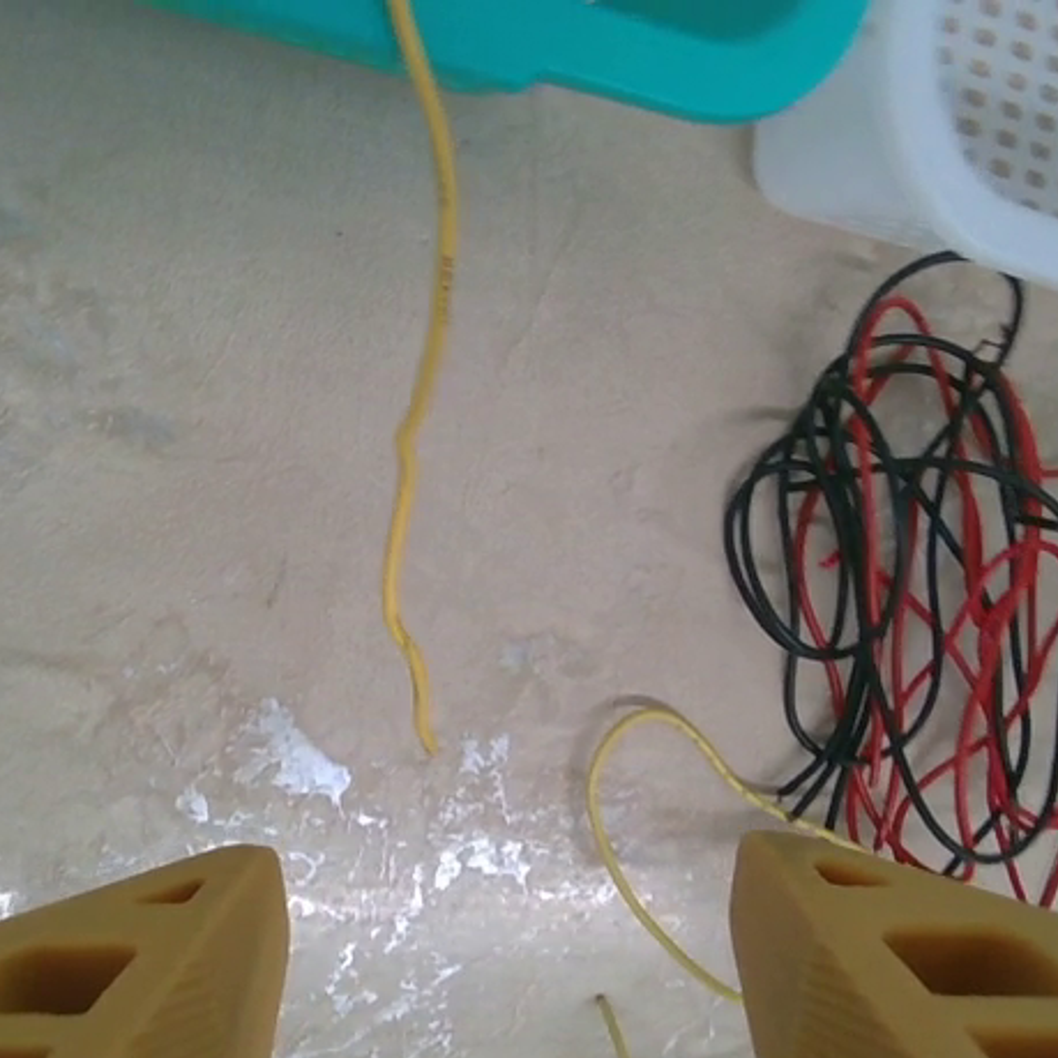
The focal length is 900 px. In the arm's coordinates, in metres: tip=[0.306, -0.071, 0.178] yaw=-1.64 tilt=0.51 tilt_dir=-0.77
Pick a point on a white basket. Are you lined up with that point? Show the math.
White basket: pixel (1052, 139)
Where the gripper would land: (296, 631)
Error right in the image ≈ 0.252 m
Error up in the image ≈ 0.159 m
Image right, in the arm's axes = (cos(yaw), sin(yaw)) = (cos(-1.64), sin(-1.64)) = (-0.069, -0.998)
Image up, in the arm's axes = (-sin(yaw), cos(yaw)) = (0.998, -0.069)
Move = error right * image right + error up * image up = 0.252 * (-0.069, -0.998) + 0.159 * (0.998, -0.069) = (0.141, -0.262) m
Goal = tip + move = (0.306, -0.071) + (0.141, -0.262) = (0.447, -0.333) m
Distance to move = sqrt(0.141^2 + (-0.262)^2) = 0.298 m
Lined up (within 0.02 m)? 0.298 >= 0.02, so no
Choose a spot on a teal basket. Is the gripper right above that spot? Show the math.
Teal basket: pixel (694, 58)
Where the gripper would land: (296, 631)
Error right in the image ≈ 0.052 m
Error up in the image ≈ 0.113 m
Image right, in the arm's axes = (cos(yaw), sin(yaw)) = (cos(-1.64), sin(-1.64)) = (-0.069, -0.998)
Image up, in the arm's axes = (-sin(yaw), cos(yaw)) = (0.998, -0.069)
Move = error right * image right + error up * image up = 0.052 * (-0.069, -0.998) + 0.113 * (0.998, -0.069) = (0.109, -0.060) m
Goal = tip + move = (0.306, -0.071) + (0.109, -0.060) = (0.415, -0.131) m
Distance to move = sqrt(0.109^2 + (-0.060)^2) = 0.124 m
Lined up (within 0.02 m)? 0.124 >= 0.02, so no
